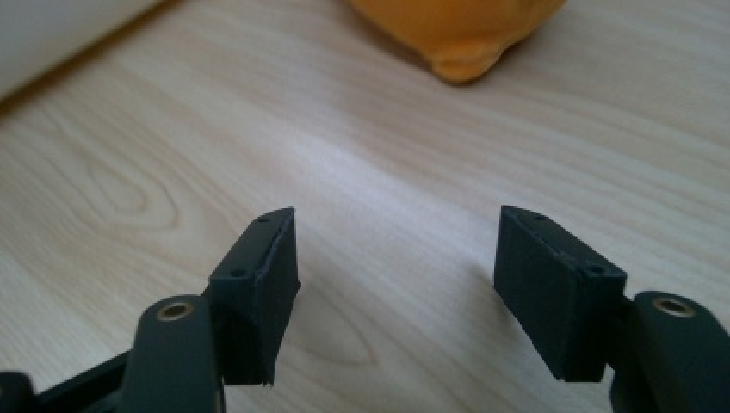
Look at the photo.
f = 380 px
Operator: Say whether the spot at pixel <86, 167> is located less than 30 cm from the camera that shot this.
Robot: Yes
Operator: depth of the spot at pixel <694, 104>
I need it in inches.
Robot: 5.9 in
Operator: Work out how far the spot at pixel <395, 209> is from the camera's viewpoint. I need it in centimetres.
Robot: 12.8 cm
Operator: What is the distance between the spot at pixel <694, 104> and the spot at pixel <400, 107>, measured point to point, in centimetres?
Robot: 11.8 cm
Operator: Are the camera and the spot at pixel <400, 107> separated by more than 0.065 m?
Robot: Yes
